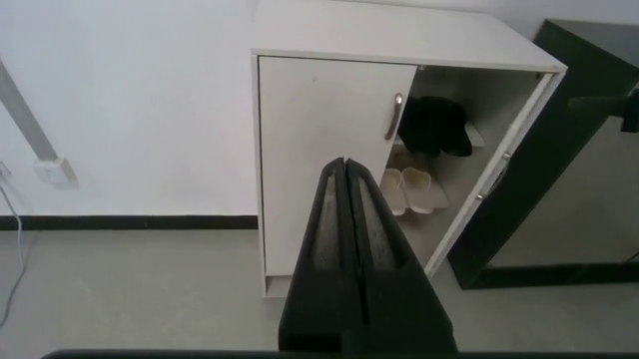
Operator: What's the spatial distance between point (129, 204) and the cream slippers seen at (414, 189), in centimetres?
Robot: 90.6
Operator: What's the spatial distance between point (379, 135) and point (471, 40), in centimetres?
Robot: 24.0
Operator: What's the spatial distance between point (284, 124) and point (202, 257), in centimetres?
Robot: 73.0
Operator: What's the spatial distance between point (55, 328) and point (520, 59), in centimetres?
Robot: 131.1
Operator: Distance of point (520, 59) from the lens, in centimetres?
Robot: 55.1
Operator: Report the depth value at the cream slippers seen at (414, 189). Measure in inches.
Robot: 36.0
